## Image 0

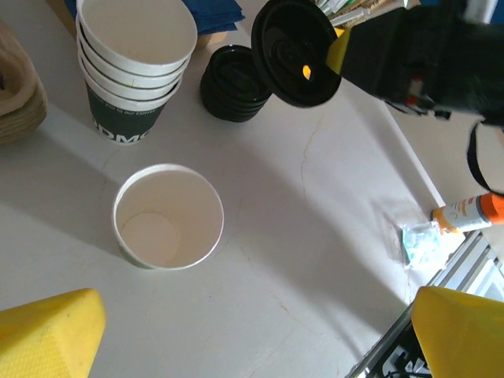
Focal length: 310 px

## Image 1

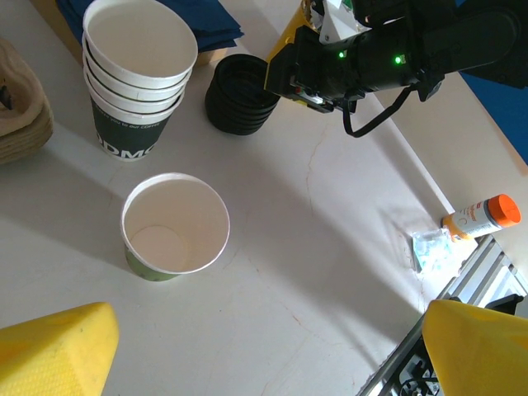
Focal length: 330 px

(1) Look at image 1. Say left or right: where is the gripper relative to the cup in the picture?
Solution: right
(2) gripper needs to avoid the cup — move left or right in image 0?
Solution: right
